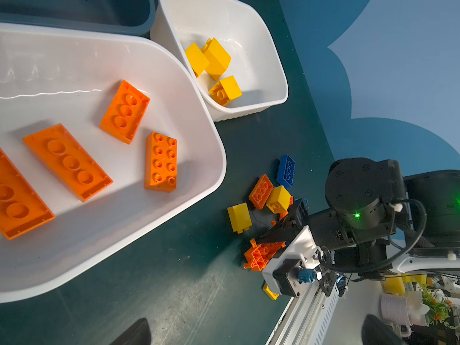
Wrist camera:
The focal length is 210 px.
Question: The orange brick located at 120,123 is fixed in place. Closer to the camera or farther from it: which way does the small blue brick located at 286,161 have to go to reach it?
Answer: Closer.

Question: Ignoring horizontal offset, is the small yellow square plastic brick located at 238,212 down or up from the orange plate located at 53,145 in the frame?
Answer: Down.

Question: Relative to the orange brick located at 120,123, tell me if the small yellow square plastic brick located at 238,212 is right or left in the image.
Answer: Right.

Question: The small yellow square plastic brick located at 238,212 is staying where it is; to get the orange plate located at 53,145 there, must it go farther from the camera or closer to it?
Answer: Farther.

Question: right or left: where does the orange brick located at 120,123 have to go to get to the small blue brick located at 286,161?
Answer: Right.

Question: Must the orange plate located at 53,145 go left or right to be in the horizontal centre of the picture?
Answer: Right.

